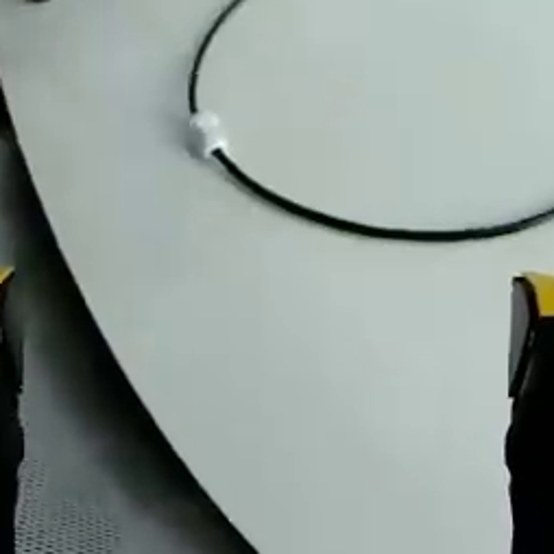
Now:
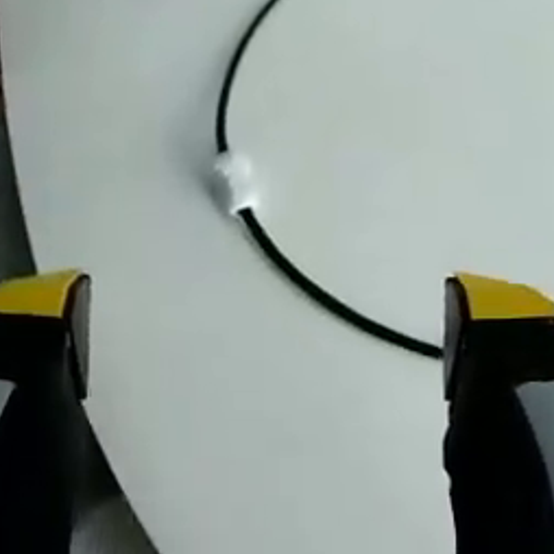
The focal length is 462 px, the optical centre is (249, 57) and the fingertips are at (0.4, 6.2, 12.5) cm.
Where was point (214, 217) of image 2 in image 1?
[193, 160]
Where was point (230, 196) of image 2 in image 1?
[204, 142]
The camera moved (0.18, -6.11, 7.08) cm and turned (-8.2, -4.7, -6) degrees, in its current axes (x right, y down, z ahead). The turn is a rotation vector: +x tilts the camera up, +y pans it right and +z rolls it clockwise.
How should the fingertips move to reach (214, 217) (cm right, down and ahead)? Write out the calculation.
Same point in image 1: (193, 160)
Lens distortion: small
With the camera's turn undone = (193, 160) rotated by (8.2, 4.7, 6) degrees = (225, 88)
Disparity in y = 88 − 217 = -129 px
Pixels from centre = 88 − 57 = 31 px
Depth = (focal length × move down − pixels from centre × move ahead) / disparity = (462 × (-6.11) − 31 × 7.08) / (-129) = (-2822.82 − 219.48) / (-129) = -3042.3 / (-129) = 23.6 cm
Right of the camera ≈ -1.9 cm
Down from the camera ≈ 8.5 cm
Offset = (right, down, depth) − fingertips = (-1.9, 8.5, 23.6) − (0.4, 6.2, 12.5) = (-2.3, 2.3, 11.1) cm
Would the fingertips close on that exact spot? no
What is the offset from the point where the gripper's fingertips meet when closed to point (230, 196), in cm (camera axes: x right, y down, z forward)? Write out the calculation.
Same point in image 1: (204, 142)
Lens distortion: small
With the camera's turn undone = (204, 142) rotated by (8.2, 4.7, 6) degrees = (237, 72)
Disparity in y = 72 − 196 = -124 px
Pixels from centre = 72 − 57 = 15 px
Depth = (focal length × move down − pixels from centre × move ahead) / disparity = (462 × (-6.11) − 15 × 7.08) / (-124) = (-2822.82 − 106.2) / (-124) = -2929.02 / (-124) = 23.6 cm
Right of the camera ≈ -1.0 cm
Down from the camera ≈ 7.4 cm
Offset = (right, down, depth) − fingertips = (-1.0, 7.4, 23.6) − (0.4, 6.2, 12.5) = (-1.4, 1.2, 11.1) cm
Would the fingertips close on that exact spot? no
